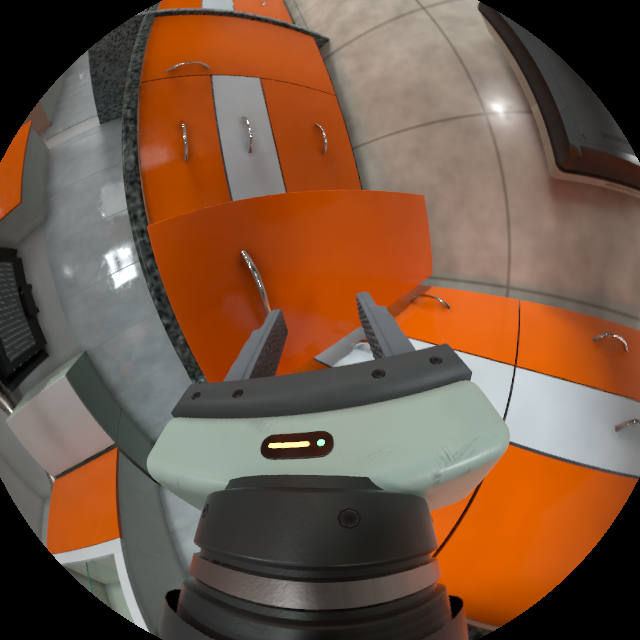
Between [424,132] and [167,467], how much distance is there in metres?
0.932

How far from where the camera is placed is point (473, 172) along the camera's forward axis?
45.2 cm

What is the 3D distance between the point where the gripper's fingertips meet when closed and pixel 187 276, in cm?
16.4

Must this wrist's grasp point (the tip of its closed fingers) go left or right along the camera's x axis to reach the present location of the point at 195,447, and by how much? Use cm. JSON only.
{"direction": "left", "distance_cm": 3.8}

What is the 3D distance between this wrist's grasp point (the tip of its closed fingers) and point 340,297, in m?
0.203

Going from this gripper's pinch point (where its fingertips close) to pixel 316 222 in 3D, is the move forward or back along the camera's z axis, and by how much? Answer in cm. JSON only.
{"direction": "forward", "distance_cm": 13.2}

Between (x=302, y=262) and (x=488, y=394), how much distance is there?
35.2cm

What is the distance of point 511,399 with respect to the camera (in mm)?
212

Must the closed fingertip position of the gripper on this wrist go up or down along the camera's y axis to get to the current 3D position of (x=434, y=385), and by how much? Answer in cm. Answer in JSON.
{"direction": "down", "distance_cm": 2.5}

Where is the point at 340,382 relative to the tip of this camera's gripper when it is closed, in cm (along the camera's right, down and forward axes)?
(0.6, 2.6, -11.8)

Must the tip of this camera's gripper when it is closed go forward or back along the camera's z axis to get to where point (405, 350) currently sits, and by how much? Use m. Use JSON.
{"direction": "back", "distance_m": 0.094}

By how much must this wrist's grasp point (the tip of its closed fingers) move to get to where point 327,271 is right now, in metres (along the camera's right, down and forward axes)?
(0.012, -0.075, 0.166)

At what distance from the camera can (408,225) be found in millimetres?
503

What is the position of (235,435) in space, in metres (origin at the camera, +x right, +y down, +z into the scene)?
(-0.024, 0.033, 0.053)

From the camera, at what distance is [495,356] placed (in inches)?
11.84

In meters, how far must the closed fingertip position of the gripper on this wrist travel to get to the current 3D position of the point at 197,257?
0.163

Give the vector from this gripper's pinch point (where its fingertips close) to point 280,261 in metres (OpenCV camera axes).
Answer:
(-0.056, -0.077, 0.106)

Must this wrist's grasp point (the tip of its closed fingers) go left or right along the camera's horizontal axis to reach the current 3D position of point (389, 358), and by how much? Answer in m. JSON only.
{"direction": "right", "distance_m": 0.024}

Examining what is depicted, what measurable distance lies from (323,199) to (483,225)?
1.917 feet

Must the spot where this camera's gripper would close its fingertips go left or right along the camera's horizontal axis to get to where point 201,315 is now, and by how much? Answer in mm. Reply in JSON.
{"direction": "left", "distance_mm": 145}
